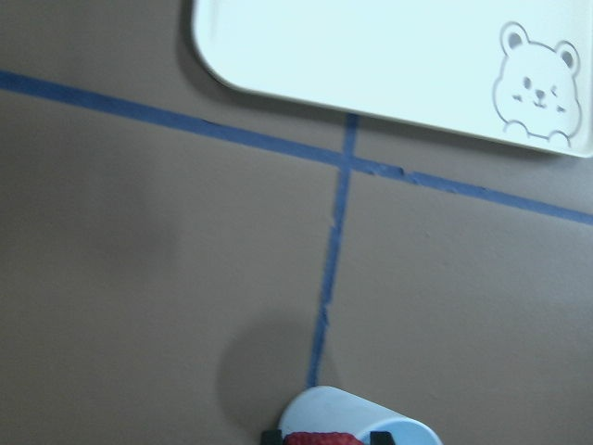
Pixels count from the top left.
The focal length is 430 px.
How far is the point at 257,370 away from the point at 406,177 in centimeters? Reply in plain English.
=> From the point at 257,370 to the point at 406,177 it is 17.5 centimeters.
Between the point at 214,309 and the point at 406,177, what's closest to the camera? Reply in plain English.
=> Comparing the point at 214,309 with the point at 406,177, the nearer to the camera is the point at 214,309.
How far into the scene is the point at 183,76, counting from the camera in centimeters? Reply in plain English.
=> The point at 183,76 is at a depth of 26.0 centimeters.
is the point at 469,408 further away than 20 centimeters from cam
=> Yes
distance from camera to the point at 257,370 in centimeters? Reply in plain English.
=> The point at 257,370 has a depth from the camera of 27.8 centimeters.
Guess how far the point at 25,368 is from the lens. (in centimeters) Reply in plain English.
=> The distance between the lens and the point at 25,368 is 22.8 centimeters.
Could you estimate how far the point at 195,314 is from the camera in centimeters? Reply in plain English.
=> The distance between the lens and the point at 195,314 is 26.3 centimeters.
